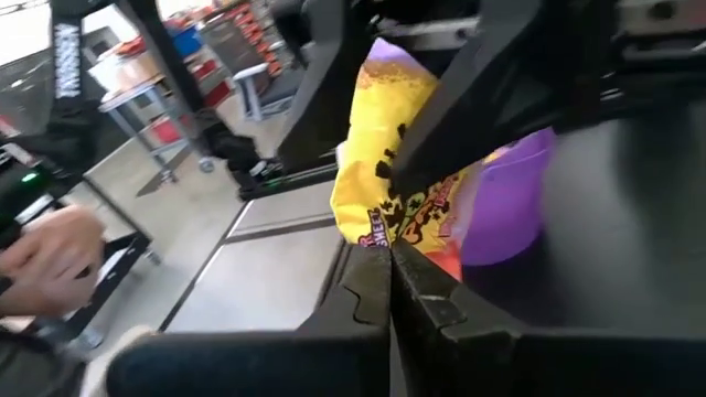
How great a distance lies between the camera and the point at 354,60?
0.493ft

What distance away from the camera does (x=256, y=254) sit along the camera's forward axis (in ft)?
6.866

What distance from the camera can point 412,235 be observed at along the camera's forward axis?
11.5 centimetres

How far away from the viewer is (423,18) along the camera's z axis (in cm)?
15.0

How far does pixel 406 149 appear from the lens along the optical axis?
0.330ft

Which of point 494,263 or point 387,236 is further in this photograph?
point 494,263

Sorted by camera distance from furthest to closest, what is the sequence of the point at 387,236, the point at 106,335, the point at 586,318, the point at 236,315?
the point at 106,335
the point at 236,315
the point at 586,318
the point at 387,236

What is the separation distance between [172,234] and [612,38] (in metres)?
3.191

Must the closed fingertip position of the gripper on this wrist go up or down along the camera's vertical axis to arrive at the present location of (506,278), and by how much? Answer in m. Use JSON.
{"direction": "down", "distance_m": 0.051}

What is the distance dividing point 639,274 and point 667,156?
144 mm

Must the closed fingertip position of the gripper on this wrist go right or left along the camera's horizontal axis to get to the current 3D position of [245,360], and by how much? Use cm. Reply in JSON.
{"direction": "left", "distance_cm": 2.1}

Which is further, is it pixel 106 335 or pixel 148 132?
pixel 148 132

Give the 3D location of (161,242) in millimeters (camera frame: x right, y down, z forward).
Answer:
(-1533, 364, 2871)

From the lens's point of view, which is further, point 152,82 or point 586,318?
point 152,82

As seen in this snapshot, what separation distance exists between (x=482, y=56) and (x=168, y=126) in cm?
390.0

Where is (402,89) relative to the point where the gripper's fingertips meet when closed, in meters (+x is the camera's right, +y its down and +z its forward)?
(0.005, -0.051, 0.000)

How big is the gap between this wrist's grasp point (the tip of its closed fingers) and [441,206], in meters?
0.027

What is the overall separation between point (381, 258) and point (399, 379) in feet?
0.768

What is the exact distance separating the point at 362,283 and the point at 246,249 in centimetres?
222.6

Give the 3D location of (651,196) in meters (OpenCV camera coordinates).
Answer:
(0.258, 0.000, 0.304)

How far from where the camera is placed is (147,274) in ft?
8.347

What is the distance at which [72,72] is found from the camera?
1.378 feet

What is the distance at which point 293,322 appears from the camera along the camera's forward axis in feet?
5.007

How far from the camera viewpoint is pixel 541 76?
0.118 meters

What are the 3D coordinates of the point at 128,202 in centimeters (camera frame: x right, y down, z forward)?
(-245.6, 5.9, 391.0)

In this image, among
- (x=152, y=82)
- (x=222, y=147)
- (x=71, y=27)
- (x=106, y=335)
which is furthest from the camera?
(x=152, y=82)

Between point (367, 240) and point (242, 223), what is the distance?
8.211 ft
